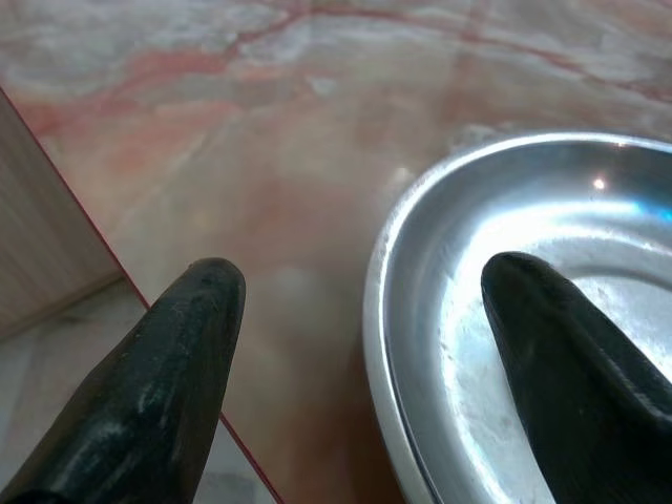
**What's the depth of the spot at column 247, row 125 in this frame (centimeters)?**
~22.5 centimeters

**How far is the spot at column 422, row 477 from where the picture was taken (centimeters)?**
~8.9 centimeters

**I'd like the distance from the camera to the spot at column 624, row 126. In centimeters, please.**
~24.8 centimeters

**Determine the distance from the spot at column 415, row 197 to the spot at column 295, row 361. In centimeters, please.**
~6.9 centimeters

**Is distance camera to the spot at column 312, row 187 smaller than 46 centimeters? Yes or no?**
yes

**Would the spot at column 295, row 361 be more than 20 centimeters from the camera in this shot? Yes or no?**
no

